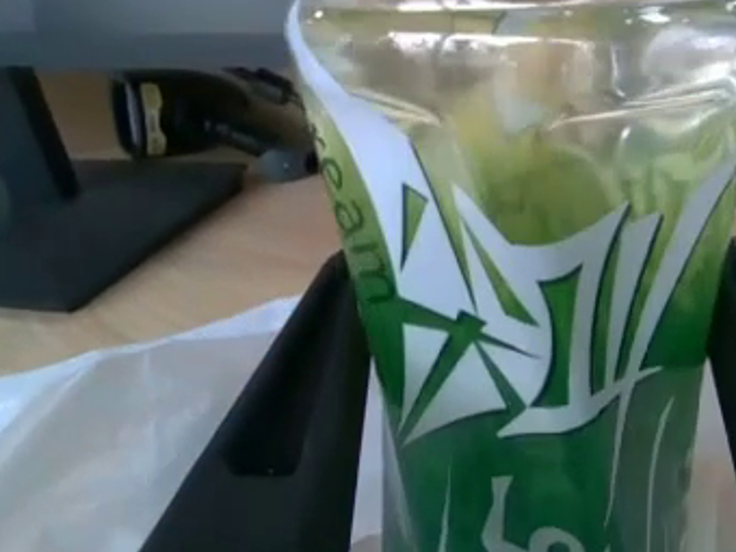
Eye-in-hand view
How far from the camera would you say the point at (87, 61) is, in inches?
It's about 14.3 in away.
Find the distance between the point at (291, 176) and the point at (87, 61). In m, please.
I'd say 0.150 m.
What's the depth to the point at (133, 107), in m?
I'd estimate 0.557 m.
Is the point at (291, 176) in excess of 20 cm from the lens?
yes
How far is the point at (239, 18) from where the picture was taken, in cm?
32.2 cm or so.
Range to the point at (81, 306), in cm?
37.5 cm.
